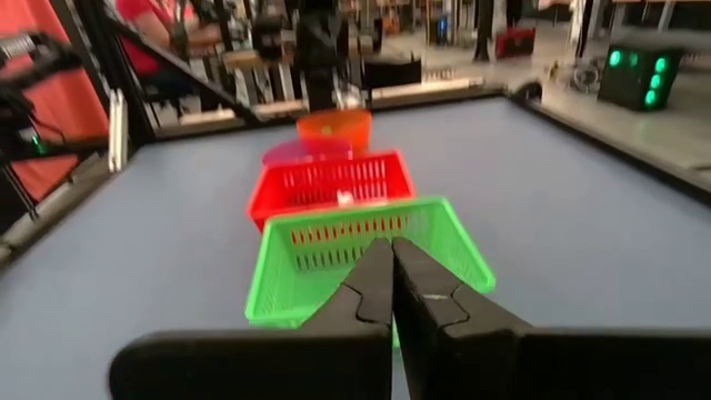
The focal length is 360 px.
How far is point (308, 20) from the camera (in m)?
0.489
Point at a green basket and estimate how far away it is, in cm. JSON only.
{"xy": [314, 242], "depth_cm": 30.6}
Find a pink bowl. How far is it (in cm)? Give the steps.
Pixel: (312, 149)
Opposite edges: (265, 153), (350, 145)
Span in pixels = √((350 − 265)² + (153 − 145)²) = 85 px
Real span ≈ 11.4 cm
Depth = focal length × real span / span in pixels = 360 × 11.4 / 85 = 48.3 cm
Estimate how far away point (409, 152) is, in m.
0.532
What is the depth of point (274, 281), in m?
0.264
